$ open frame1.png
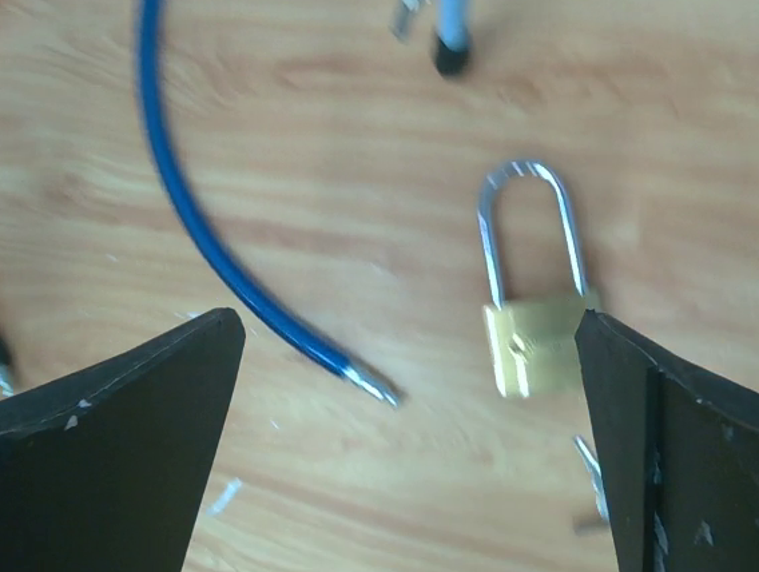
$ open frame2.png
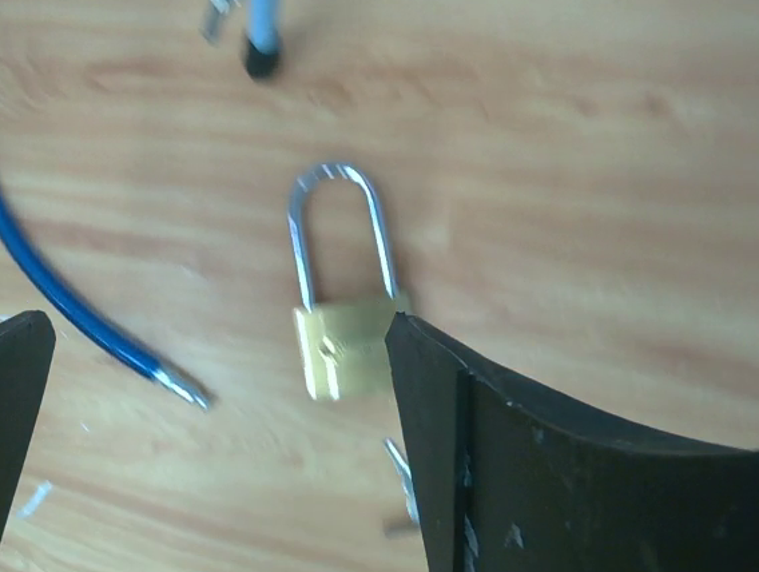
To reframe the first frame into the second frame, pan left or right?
right
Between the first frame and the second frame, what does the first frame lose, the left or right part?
right
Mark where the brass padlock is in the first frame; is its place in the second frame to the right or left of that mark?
left
